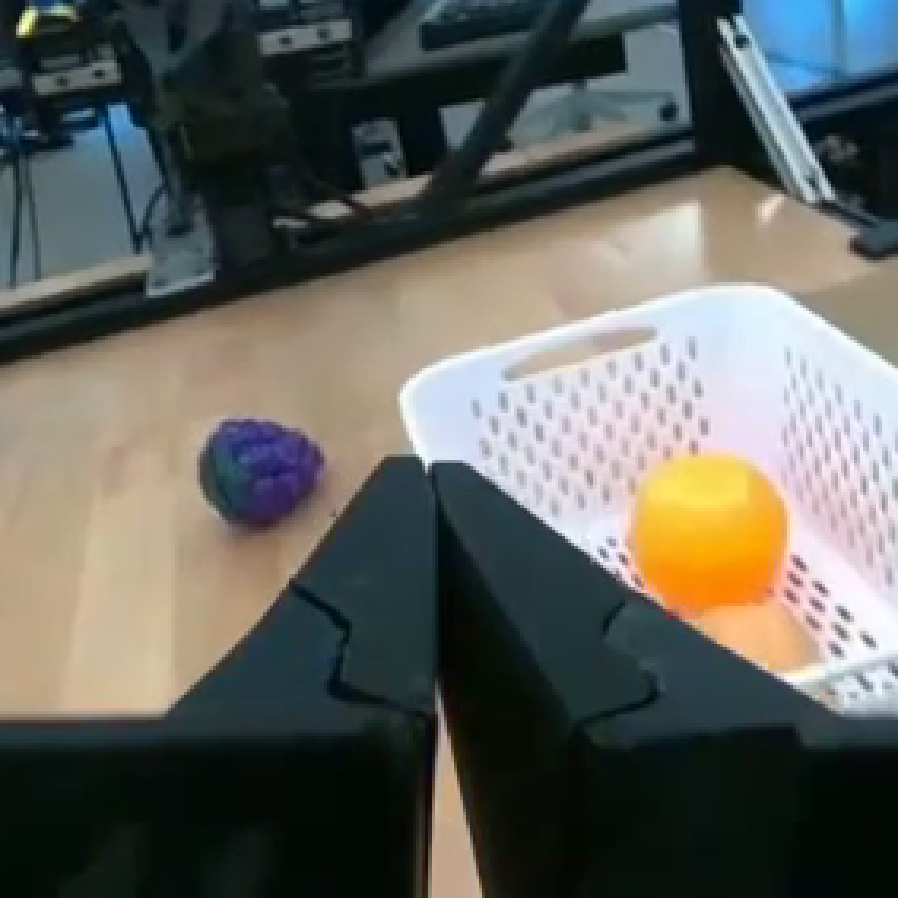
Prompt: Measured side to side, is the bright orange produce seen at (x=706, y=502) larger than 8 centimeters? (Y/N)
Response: N.

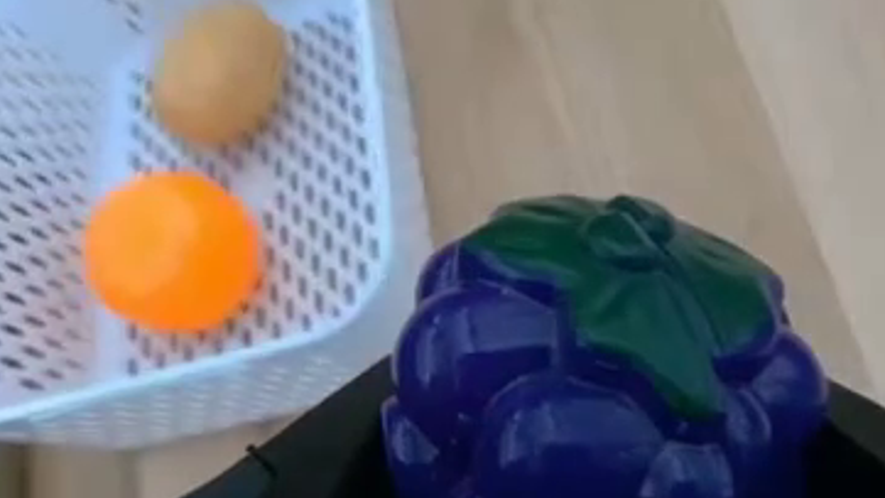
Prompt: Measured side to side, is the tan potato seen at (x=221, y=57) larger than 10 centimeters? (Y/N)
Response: N.

